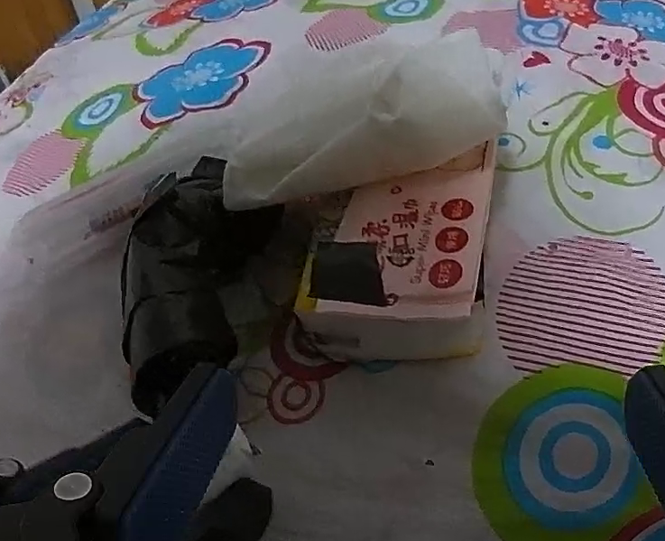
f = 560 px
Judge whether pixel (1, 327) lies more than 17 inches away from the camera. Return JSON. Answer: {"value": false}
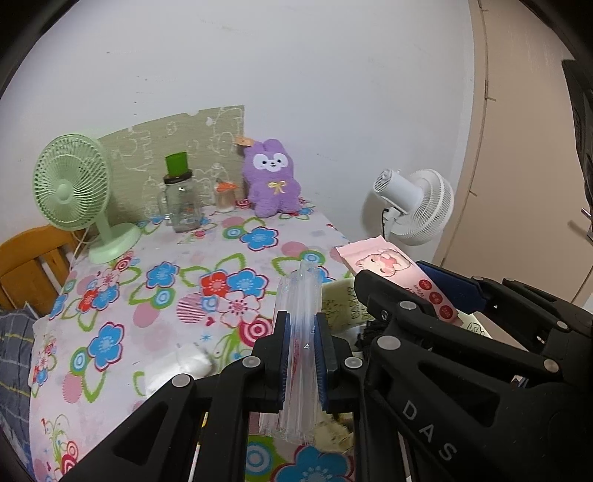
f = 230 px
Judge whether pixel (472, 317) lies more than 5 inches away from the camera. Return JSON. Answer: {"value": true}
